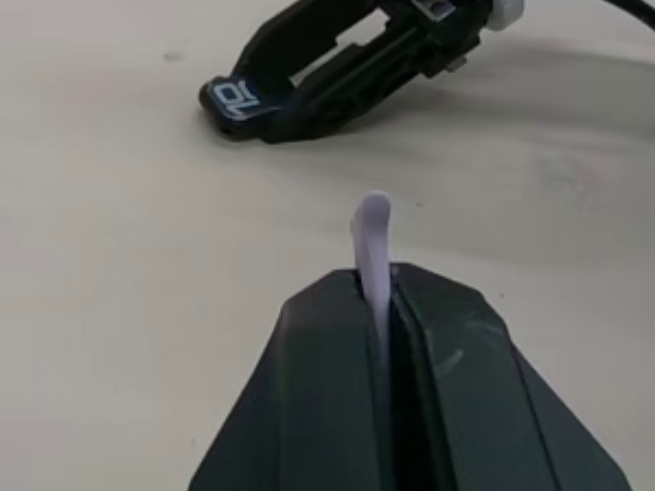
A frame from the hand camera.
How far is point (437, 154) from me, looking through this camera?
34.7 centimeters
How far is point (472, 448) from me, looking through this camera?
6.6 centimeters
How far is point (634, 154) from me, looking through this camera?
35.6 centimeters
How far is point (426, 172) from me, looking through this camera?
33.9 centimeters
How far is point (520, 200) from me, looking through this camera?
32.9 centimeters
How far is point (274, 196) from me, looking through this camera?
32.3 centimeters
